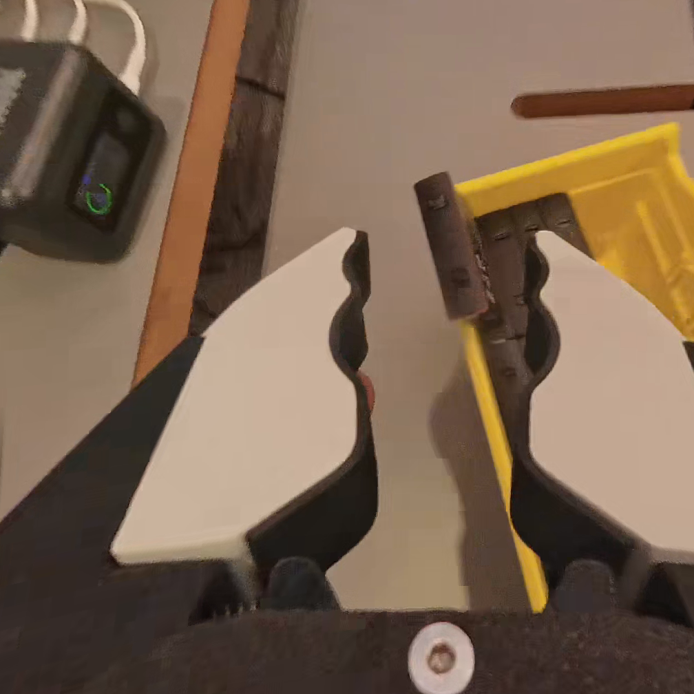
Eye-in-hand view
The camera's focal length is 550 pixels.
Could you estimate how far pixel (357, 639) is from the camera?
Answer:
5.5 cm.
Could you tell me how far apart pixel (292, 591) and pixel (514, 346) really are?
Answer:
17.1 cm.
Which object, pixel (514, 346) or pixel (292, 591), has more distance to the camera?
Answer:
Pixel (514, 346).
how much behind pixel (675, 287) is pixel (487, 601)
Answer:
5.3 cm.
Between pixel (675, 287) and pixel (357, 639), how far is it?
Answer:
23.1 cm.
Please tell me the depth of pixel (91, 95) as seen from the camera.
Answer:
23.0 cm.
